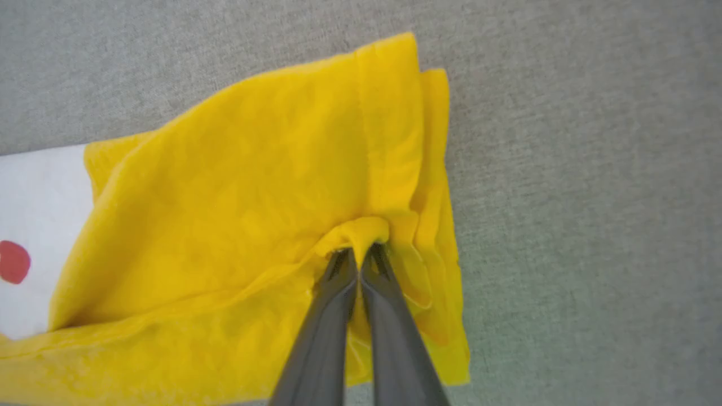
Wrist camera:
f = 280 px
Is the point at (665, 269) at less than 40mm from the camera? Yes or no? no
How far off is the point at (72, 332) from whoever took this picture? roughly 97mm
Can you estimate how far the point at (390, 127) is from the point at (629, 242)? roughly 85mm
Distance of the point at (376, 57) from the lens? roughly 79mm
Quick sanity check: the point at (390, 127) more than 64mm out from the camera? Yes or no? yes
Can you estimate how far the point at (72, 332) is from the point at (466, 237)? roughly 147mm
